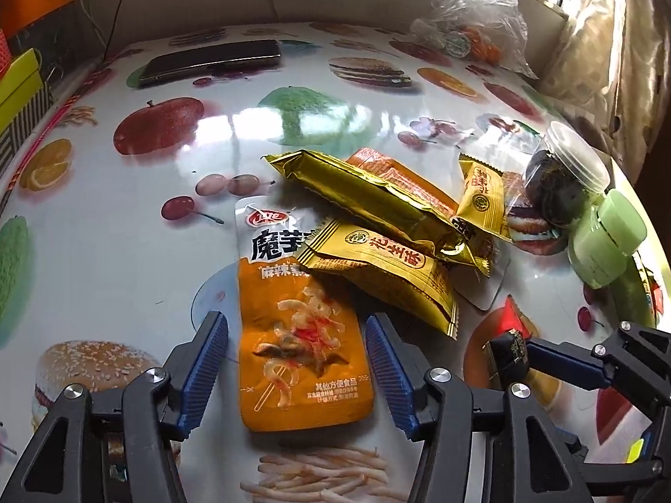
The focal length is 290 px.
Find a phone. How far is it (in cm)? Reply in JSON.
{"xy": [244, 55], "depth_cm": 27.1}
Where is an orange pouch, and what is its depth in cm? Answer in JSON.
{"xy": [302, 363], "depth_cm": 10.8}
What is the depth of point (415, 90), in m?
0.26
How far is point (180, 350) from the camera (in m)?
0.09
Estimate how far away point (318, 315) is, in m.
0.12
